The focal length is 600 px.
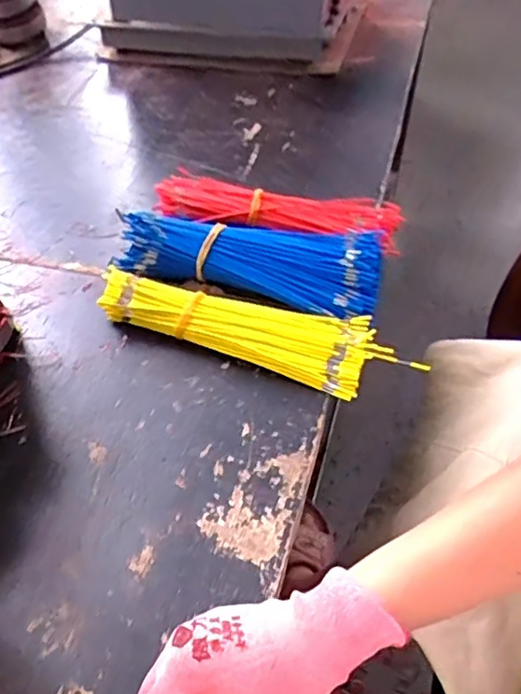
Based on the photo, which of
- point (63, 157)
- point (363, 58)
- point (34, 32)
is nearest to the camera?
point (63, 157)

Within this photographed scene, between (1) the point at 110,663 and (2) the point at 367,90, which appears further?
(2) the point at 367,90

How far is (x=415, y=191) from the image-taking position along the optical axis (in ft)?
5.375

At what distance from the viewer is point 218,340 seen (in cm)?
51.6

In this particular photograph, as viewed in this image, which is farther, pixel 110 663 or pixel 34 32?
pixel 34 32

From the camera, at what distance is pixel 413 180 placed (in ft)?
5.304

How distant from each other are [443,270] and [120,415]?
0.951m

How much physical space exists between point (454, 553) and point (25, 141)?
728 millimetres

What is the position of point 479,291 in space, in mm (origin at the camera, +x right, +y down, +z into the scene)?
(426, -96, 1284)

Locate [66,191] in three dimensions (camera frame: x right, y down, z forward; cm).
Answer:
(-22.4, -17.1, 70.5)

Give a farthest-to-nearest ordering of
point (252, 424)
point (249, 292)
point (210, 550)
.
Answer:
point (249, 292) > point (252, 424) > point (210, 550)

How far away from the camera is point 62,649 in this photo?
0.350m

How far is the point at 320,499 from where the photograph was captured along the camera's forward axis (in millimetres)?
1041

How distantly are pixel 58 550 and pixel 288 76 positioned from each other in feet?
2.251

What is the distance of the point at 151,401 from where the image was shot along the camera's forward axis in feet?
1.619

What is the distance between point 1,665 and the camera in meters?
0.344

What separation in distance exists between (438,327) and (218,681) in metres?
1.182

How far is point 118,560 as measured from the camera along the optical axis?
0.394 m

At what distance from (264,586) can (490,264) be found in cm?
101.4

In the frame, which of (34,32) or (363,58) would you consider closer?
(363,58)

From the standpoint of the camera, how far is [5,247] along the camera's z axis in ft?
2.089

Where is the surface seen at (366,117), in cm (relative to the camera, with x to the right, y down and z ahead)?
(12.0, -26.3, 78.7)

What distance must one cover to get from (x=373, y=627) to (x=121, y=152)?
65.8 centimetres
